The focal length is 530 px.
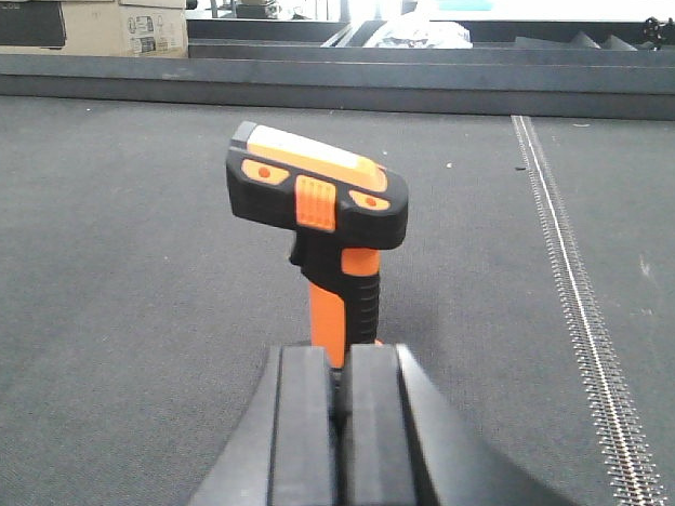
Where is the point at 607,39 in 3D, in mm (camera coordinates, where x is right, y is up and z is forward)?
(902, 716, 1786)

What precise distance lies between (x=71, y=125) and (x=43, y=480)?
708mm

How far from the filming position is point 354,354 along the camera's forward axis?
112mm

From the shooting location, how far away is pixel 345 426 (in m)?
0.095

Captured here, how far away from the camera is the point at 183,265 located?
52.4 centimetres

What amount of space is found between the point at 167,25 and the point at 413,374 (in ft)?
3.907

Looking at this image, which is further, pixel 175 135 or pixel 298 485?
pixel 175 135

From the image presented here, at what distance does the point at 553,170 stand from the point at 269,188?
523mm

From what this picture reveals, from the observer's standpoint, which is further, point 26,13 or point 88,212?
point 26,13

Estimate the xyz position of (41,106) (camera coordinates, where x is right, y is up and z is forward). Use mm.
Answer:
(-546, 272, 987)

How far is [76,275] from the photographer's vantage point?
1.695 feet

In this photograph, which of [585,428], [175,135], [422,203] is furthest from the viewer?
[175,135]

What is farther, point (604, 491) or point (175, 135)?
point (175, 135)

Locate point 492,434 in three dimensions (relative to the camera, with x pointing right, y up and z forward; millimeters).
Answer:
(100, -117, 351)

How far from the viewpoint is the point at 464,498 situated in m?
0.071

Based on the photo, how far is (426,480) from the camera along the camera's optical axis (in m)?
0.078

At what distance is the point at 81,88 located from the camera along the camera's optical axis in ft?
3.283

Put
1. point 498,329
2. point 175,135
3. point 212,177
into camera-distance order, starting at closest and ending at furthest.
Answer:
1. point 498,329
2. point 212,177
3. point 175,135

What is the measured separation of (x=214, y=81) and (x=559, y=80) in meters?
0.574

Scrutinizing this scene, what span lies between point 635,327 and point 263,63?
710 mm

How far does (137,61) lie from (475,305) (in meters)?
0.782

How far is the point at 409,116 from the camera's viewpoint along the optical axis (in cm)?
88.3

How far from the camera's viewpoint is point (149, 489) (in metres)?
0.324
